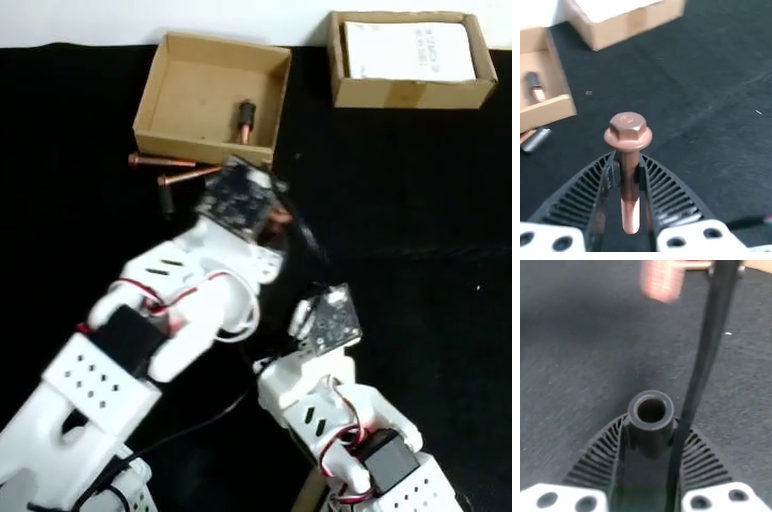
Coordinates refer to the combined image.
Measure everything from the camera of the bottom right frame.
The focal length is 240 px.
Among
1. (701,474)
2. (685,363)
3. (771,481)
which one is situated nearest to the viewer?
(701,474)

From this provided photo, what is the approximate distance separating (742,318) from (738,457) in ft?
0.484

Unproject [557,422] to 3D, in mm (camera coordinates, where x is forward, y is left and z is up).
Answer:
(219, 79, -32)

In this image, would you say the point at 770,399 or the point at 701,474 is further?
the point at 770,399

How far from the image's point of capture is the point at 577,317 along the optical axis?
0.276 metres

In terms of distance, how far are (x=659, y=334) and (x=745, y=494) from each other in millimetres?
203

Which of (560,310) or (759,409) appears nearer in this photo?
(759,409)

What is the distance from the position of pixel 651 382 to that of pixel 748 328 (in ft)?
0.372

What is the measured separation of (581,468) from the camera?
0.090m

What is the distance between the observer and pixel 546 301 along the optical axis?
0.297m

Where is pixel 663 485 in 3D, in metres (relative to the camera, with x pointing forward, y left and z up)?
(0.170, -0.012, -0.070)

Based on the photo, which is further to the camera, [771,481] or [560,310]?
[560,310]

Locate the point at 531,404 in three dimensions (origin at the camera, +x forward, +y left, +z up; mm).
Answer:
(230, 107, -17)

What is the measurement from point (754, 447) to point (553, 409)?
0.575ft

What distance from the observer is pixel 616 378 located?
0.235m

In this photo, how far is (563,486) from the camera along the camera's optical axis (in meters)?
0.079

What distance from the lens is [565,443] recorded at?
0.685 ft

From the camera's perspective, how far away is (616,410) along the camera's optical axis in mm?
220

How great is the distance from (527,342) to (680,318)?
0.558 ft

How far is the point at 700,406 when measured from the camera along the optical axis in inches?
8.28

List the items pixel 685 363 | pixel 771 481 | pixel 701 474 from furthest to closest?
pixel 685 363
pixel 771 481
pixel 701 474

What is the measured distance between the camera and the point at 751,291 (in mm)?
264

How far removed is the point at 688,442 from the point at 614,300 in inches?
8.84
